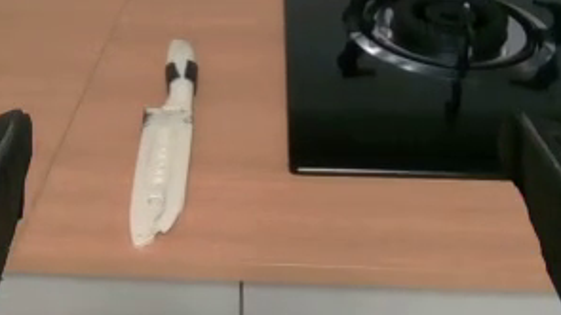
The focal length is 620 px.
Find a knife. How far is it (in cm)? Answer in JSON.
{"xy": [164, 150], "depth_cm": 47.7}
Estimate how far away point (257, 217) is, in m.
0.430
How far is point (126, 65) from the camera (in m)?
0.601
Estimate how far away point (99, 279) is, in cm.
43.1
